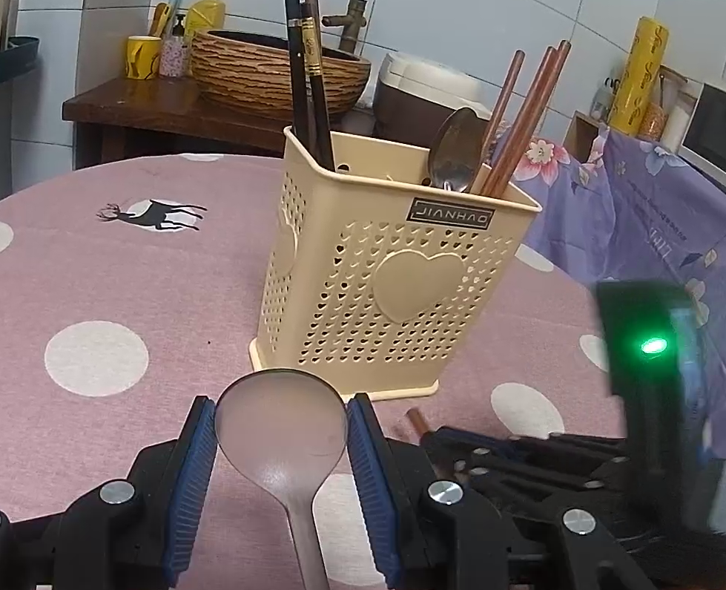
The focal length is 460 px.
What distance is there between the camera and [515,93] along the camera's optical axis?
1.208 meters

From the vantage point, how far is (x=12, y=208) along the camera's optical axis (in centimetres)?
34.8

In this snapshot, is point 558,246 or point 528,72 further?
point 528,72

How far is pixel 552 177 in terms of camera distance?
0.837 meters

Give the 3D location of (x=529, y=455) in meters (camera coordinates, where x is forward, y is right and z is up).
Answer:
(0.215, 0.088, -0.081)

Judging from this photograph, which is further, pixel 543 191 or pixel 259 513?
pixel 543 191

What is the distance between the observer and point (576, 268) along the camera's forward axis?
86.6 cm

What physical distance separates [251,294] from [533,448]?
243 millimetres

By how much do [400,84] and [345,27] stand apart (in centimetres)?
39.7

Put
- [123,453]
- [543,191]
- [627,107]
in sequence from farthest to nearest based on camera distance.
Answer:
[627,107], [543,191], [123,453]

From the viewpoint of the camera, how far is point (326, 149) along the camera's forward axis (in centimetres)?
23.3

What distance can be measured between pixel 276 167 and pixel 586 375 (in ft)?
1.540

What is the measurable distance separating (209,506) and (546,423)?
26.2cm

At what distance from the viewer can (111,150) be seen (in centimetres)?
75.5

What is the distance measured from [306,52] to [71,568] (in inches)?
9.14

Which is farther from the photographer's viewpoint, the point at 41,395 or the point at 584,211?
the point at 584,211

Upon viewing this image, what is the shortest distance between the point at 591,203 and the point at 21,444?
3.407 ft

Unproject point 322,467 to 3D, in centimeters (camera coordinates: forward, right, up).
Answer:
(11.4, -1.0, -4.6)

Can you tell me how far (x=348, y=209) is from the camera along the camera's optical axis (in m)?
0.201

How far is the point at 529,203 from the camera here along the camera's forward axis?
0.256 meters

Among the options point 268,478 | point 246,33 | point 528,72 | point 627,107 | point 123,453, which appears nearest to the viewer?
point 268,478

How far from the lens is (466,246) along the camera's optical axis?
243 millimetres

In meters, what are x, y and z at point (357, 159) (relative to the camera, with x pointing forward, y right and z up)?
(0.260, -0.002, 0.079)
